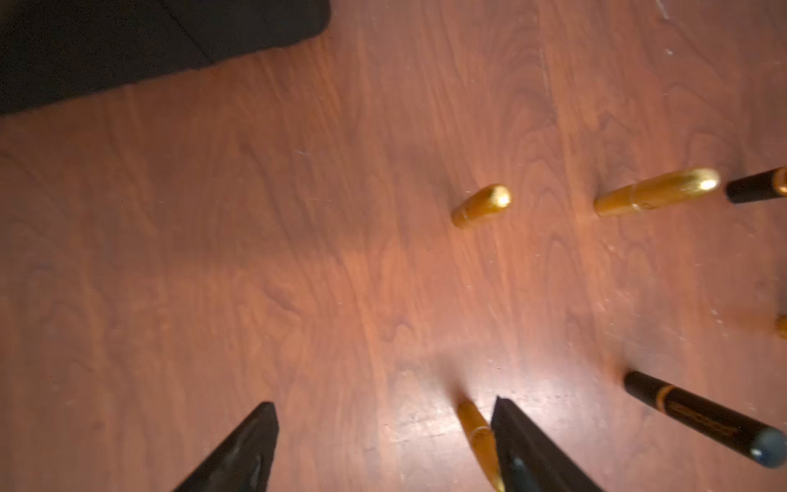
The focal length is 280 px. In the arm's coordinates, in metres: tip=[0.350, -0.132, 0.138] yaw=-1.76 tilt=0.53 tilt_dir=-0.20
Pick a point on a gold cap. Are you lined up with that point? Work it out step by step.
Gold cap: pixel (676, 187)
Going straight down, the gripper lands at: (387, 329)
Gap right in the picture ≈ 0.178 m
Gap up in the picture ≈ 0.092 m
Picture right, in the arm's axes = (cos(yaw), sin(yaw)) = (cos(-1.76), sin(-1.76)) = (-0.188, -0.982)
Picture up, in the arm's axes = (-sin(yaw), cos(yaw)) = (0.982, -0.188)
Move = gap right * picture right + gap up * picture up = 0.178 * (-0.188, -0.982) + 0.092 * (0.982, -0.188) = (0.057, -0.192) m
New position = tip + move = (0.350, -0.132) + (0.057, -0.192) = (0.407, -0.324) m
Distance to move = sqrt(0.057^2 + (-0.192)^2) = 0.200 m
Lined up (within 0.02 m)? 0.200 >= 0.02, so no
